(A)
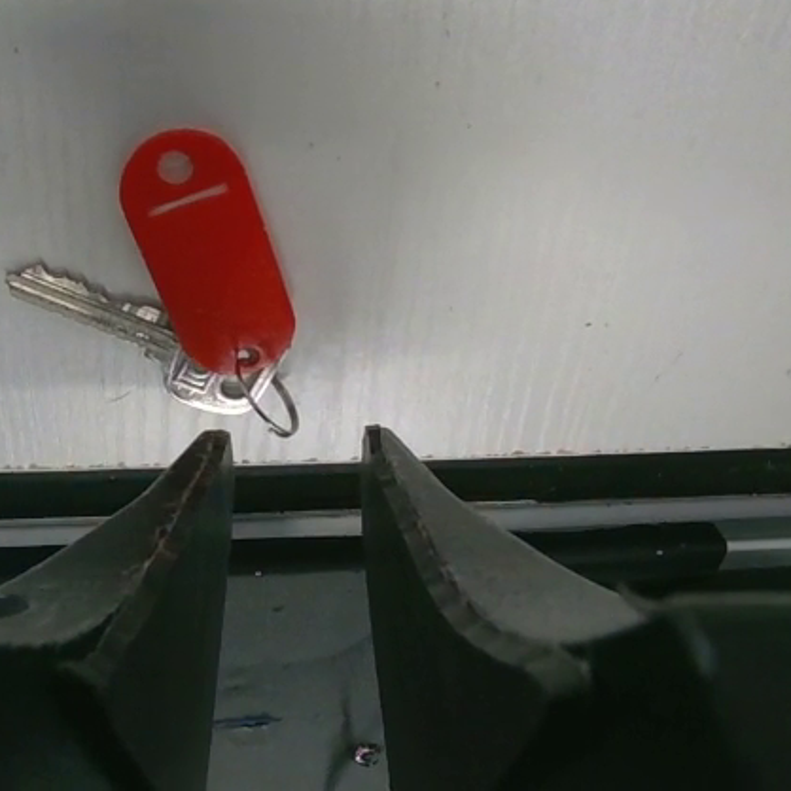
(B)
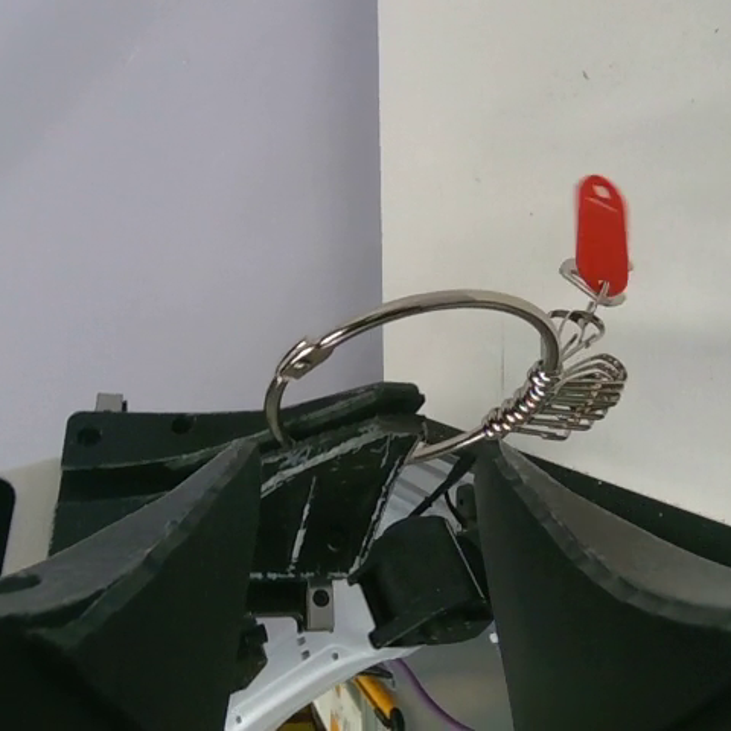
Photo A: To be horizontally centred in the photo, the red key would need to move right.
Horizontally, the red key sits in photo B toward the right.
